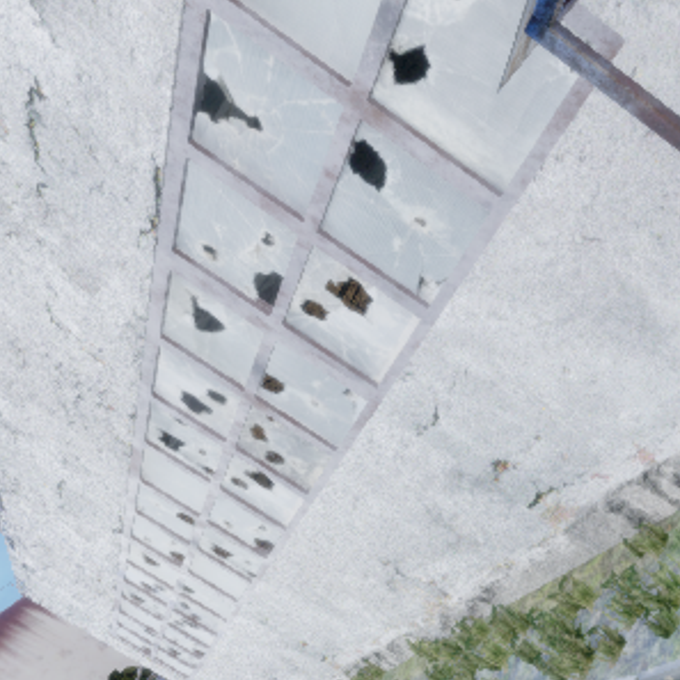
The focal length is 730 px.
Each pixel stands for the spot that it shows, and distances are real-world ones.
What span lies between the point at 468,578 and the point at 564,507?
2.33m

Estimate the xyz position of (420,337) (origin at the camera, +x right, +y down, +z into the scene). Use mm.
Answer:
(710, 10, 6289)

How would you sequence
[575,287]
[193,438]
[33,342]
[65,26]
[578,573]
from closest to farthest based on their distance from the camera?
[575,287] → [65,26] → [578,573] → [33,342] → [193,438]

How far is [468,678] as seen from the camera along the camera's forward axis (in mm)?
7844

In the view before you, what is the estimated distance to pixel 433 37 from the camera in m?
21.7

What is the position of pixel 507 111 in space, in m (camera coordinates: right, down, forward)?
(3.09, -4.03, 13.64)

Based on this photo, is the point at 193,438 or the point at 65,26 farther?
the point at 193,438

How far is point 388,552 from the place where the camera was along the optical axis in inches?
359

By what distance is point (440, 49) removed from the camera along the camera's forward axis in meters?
23.4

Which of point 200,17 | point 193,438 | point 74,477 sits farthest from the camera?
point 193,438

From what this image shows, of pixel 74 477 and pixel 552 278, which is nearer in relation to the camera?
pixel 552 278

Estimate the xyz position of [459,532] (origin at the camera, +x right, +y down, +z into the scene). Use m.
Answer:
(1.35, 2.19, 7.95)

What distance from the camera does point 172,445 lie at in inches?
885

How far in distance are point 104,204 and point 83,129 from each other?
74cm

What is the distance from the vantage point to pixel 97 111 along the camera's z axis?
649 centimetres

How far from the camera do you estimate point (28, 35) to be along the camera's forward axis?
6.34m

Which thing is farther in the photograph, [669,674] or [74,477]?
[74,477]

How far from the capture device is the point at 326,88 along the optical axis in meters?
5.22

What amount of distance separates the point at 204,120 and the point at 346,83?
22.5 ft

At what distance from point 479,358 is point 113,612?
1521 cm

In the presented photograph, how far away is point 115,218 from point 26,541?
12.0 m

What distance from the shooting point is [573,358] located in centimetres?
549

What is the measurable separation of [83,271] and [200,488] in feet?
55.4
